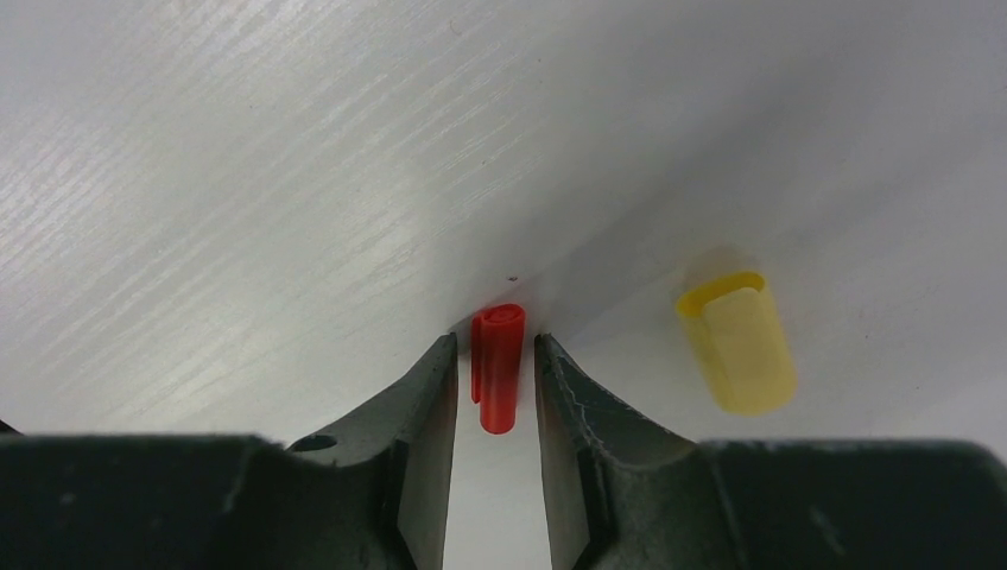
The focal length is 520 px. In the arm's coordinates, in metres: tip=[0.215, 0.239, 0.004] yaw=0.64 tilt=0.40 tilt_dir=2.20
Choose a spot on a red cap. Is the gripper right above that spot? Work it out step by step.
Red cap: at (495, 369)
Going straight down, the gripper lands at: (495, 344)
Gap right in the picture ≈ 0.001 m
Gap up in the picture ≈ -0.004 m
Picture right, in the arm's axes = (cos(yaw), sin(yaw)) = (cos(0.64), sin(0.64)) = (0.802, 0.597)
Picture up, in the arm's axes = (-sin(yaw), cos(yaw)) = (-0.597, 0.802)
Move = gap right × picture right + gap up × picture up = 0.001 × (0.802, 0.597) + (-0.004) × (-0.597, 0.802) = (0.003, -0.003) m
Target = tip + move = (0.215, 0.239) + (0.003, -0.003) = (0.218, 0.236) m
Distance to move = √(0.003² + (-0.003)²) = 0.004 m
Lined up (within 0.02 m)? 0.004 < 0.02, so yes
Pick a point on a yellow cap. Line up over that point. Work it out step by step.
Yellow cap: at (738, 346)
Going straight down, the gripper lands at: (495, 344)
Gap right in the picture ≈ 0.062 m
Gap up in the picture ≈ 0.011 m
Picture right, in the arm's axes = (cos(yaw), sin(yaw)) = (cos(0.64), sin(0.64)) = (0.802, 0.597)
Picture up, in the arm's axes = (-sin(yaw), cos(yaw)) = (-0.597, 0.802)
Move = gap right × picture right + gap up × picture up = 0.062 × (0.802, 0.597) + 0.011 × (-0.597, 0.802) = (0.043, 0.046) m
Target = tip + move = (0.215, 0.239) + (0.043, 0.046) = (0.258, 0.285) m
Distance to move = √(0.043² + 0.046²) = 0.063 m
Lined up already (within 0.02 m)? 0.063 ≥ 0.02, so no
